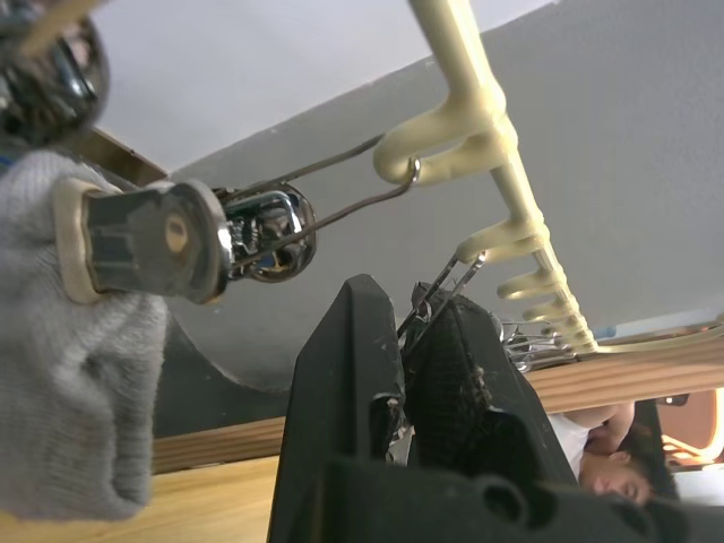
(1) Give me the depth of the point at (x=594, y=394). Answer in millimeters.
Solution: 447 millimeters
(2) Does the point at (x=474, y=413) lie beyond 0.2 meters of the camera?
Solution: No
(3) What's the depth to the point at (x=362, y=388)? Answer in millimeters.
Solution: 62 millimeters
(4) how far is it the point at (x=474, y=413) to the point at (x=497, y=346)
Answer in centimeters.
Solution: 1.5 centimeters
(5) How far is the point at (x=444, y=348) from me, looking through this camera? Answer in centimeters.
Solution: 7.6 centimeters
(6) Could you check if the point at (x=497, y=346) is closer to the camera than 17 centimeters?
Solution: Yes
